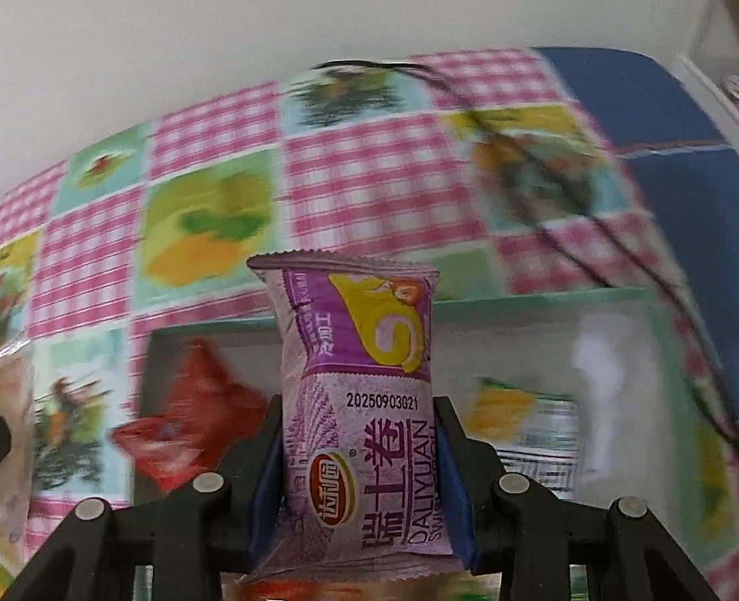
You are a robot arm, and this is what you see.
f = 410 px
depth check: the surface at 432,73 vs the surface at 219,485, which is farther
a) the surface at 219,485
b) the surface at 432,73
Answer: b
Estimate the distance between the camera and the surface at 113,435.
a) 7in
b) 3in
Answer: a
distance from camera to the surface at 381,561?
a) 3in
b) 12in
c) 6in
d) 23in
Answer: a
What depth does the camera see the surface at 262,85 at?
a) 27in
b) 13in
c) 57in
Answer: b
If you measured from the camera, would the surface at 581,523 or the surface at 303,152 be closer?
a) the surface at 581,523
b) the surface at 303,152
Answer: a
